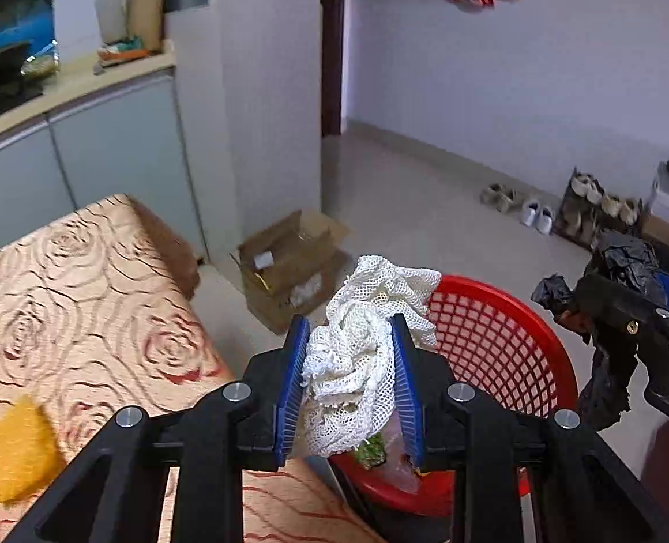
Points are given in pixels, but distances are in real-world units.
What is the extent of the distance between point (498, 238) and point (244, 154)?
114.2cm

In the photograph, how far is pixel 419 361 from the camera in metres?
0.092

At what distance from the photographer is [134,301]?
27.2cm

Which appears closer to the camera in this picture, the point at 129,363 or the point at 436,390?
the point at 436,390

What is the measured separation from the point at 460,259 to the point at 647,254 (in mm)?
1279

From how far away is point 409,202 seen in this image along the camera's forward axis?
164.9cm

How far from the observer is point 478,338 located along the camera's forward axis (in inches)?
12.65

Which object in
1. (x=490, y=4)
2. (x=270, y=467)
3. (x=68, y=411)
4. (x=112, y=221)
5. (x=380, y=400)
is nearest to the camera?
(x=270, y=467)

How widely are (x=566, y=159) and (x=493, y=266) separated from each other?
0.756 m

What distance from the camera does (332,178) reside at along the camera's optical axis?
71.44 inches

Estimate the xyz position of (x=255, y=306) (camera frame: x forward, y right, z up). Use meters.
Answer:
(1.085, -0.245, -0.112)

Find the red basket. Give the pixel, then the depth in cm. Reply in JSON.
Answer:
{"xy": [501, 347], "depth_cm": 30.4}

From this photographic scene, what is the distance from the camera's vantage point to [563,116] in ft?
4.393

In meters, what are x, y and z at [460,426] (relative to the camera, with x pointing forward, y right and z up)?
(0.069, 0.027, -0.034)

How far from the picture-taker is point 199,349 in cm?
24.2

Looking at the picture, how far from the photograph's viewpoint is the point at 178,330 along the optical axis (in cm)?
25.4

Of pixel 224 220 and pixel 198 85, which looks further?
pixel 224 220

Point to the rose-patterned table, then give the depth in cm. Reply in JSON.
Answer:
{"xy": [57, 295], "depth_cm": 26.9}

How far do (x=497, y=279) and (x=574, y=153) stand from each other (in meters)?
0.832
